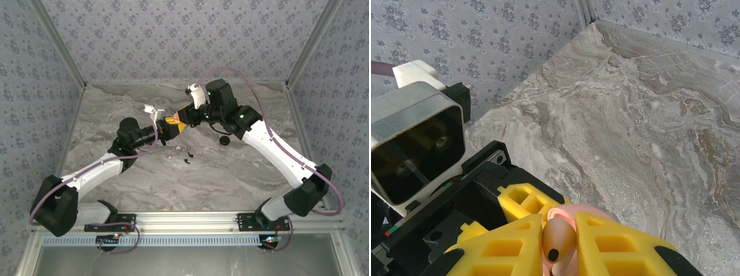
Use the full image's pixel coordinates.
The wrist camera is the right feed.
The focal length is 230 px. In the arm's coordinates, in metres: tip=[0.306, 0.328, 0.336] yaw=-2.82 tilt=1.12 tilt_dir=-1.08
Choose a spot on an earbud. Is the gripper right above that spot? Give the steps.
Earbud: at (557, 238)
Going straight down, the gripper lands at: (558, 223)
Offset right in the picture ≈ 0.002 m
Offset up in the picture ≈ -0.008 m
Picture right, in the arm's axes = (cos(yaw), sin(yaw)) = (cos(-2.82), sin(-2.82)) = (-0.949, -0.316)
Picture up, in the arm's axes = (-sin(yaw), cos(yaw)) = (0.316, -0.949)
Move = offset right · picture right + offset up · picture up = 0.002 · (-0.949, -0.316) + (-0.008) · (0.316, -0.949) = (-0.004, 0.007) m
New position = tip + move = (0.306, 0.328) + (-0.004, 0.007) = (0.302, 0.335) m
Distance to move = √((-0.004)² + 0.007²) = 0.008 m
Lined up (within 0.02 m)? 0.008 < 0.02, so yes
